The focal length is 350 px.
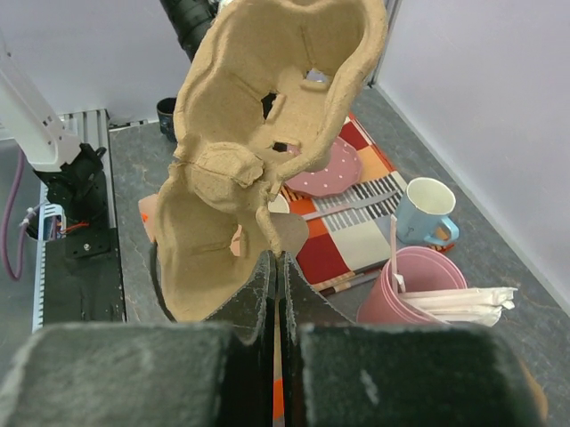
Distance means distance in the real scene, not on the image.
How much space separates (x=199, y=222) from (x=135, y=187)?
1.818 feet

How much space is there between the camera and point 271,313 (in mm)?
89

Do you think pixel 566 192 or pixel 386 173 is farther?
pixel 386 173

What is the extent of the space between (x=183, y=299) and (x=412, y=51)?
872 mm

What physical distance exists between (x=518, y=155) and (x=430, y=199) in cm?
21.1

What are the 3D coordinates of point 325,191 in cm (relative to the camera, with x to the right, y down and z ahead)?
(8.5, -4.6, 70.8)

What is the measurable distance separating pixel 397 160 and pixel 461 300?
46.2 cm

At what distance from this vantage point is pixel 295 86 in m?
0.212

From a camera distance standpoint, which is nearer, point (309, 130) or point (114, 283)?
point (309, 130)

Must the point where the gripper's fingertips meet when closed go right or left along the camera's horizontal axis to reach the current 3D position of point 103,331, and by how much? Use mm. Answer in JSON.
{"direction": "left", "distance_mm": 16}

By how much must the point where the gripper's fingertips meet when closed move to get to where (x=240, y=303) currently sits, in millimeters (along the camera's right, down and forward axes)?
(-9, 3, -56)

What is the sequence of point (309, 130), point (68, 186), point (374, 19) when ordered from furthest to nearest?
point (68, 186) > point (309, 130) > point (374, 19)

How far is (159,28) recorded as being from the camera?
0.726 metres

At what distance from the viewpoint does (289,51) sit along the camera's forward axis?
200 millimetres

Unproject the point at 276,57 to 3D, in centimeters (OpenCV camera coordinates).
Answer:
(-0.4, -9.2, 20.4)

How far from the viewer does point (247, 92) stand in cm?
20.5

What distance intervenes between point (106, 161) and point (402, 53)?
760mm

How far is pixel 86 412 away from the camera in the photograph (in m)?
0.029

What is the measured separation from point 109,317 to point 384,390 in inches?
23.35

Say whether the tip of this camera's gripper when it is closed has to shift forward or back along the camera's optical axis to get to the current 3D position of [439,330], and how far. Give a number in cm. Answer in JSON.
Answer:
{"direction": "back", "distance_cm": 11.5}

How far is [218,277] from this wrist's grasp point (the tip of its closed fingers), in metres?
0.078

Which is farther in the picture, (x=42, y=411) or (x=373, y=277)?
(x=373, y=277)

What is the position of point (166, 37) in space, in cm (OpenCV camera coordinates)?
(-25.3, -38.1, 74.5)

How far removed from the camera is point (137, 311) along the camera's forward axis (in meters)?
0.544

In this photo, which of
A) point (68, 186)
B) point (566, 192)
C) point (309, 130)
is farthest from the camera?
point (566, 192)

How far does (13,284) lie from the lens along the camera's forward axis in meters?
0.554

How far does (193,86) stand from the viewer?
0.613ft
